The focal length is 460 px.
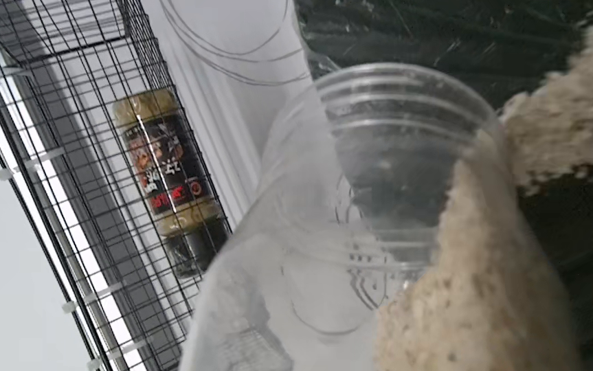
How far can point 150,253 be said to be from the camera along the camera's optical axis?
0.418 m

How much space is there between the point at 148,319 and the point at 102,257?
0.059 m

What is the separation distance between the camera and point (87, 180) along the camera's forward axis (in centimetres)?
40.7

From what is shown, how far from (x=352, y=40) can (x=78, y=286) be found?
0.321 metres

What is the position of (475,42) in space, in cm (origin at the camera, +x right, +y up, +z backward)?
(6.0, 4.4, -14.8)

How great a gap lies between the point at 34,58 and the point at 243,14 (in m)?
0.176

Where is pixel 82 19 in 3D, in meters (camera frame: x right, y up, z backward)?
(-0.168, 0.125, -0.412)

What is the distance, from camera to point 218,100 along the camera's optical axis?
1.504 ft

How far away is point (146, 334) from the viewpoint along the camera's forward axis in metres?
0.402

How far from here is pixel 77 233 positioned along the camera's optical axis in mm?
396

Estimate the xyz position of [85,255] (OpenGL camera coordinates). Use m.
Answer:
(-0.162, -0.053, -0.395)

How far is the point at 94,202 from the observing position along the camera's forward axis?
0.408m

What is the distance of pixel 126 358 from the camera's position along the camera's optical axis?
1.296 feet

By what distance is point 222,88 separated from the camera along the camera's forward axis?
0.460 metres

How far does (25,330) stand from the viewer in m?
0.413
